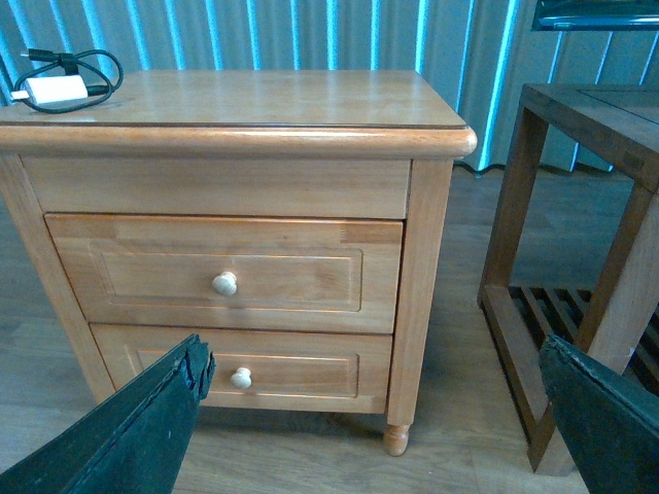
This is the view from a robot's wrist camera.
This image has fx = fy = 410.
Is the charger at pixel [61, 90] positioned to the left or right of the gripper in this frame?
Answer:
Left, as far as I can tell.
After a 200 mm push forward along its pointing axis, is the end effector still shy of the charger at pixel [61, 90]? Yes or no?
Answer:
yes
